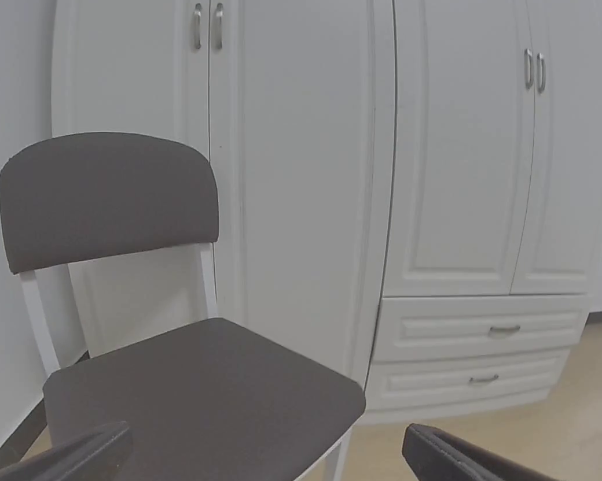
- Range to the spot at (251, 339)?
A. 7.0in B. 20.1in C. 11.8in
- B. 20.1in
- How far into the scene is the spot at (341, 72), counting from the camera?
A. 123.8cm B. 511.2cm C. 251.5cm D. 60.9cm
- D. 60.9cm
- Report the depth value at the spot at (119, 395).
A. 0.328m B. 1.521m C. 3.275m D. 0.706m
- A. 0.328m
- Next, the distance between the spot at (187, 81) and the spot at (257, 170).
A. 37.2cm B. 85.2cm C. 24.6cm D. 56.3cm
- C. 24.6cm
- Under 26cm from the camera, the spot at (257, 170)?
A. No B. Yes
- A. No
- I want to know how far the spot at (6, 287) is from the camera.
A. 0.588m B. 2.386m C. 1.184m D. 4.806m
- A. 0.588m
